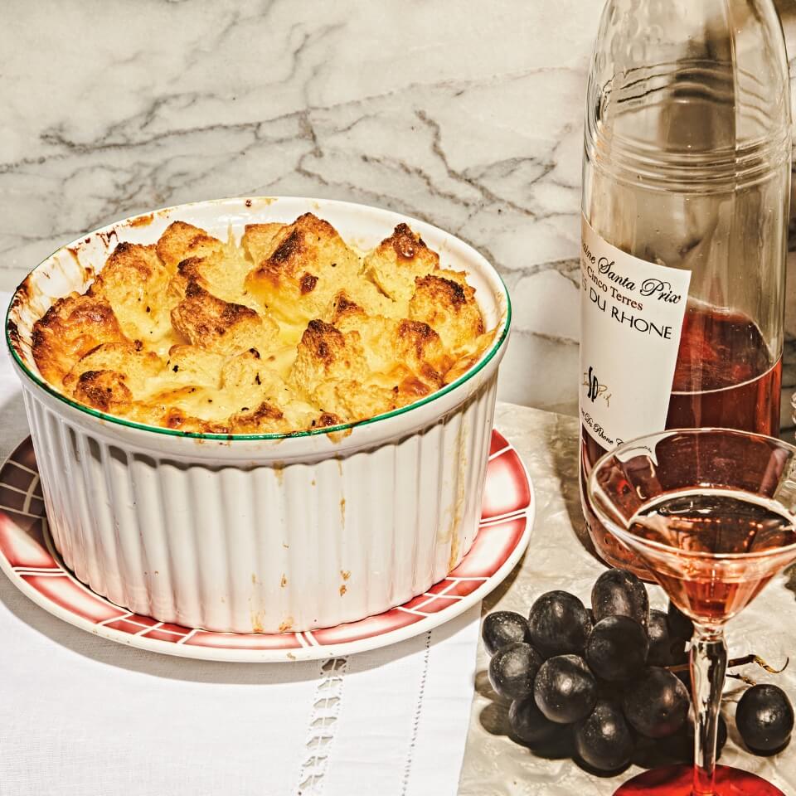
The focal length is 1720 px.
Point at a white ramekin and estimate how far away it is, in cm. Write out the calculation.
Location: (263, 483)
Opposite edges: (39, 458), (482, 475)
Size in the image = √((482 − 39)² + (475 − 458)²) = 443 px
Physical size ≈ 17.2 cm
Distance from the camera = focal length × physical size / size in the image = 1720 × 17.2 / 443 = 66.8 cm
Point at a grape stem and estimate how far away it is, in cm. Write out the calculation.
Location: (739, 663)
Opposite edges: (666, 667), (788, 662)
Size in the image = √((788 − 666)² + (667 − 662)²) = 122 px
Physical size ≈ 4.6 cm
Distance from the camera = focal length × physical size / size in the image = 1720 × 4.6 / 122 = 64.9 cm
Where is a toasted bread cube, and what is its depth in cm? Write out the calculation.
Location: (302, 271)
Opposite edges: (268, 310), (336, 231)
Size in the image = √((336 − 268)² + (310 − 231)²) = 104 px
Physical size ≈ 4.4 cm
Distance from the camera = focal length × physical size / size in the image = 1720 × 4.4 / 104 = 72.8 cm
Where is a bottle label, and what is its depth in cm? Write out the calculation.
Location: (626, 339)
Opposite edges: (624, 440), (628, 254)
Size in the image = √((628 − 624)² + (440 − 254)²) = 186 px
Physical size ≈ 7.6 cm
Distance from the camera = focal length × physical size / size in the image = 1720 × 7.6 / 186 = 70.3 cm
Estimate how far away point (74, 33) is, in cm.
85.0
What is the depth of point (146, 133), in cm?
86.8
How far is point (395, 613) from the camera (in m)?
0.691
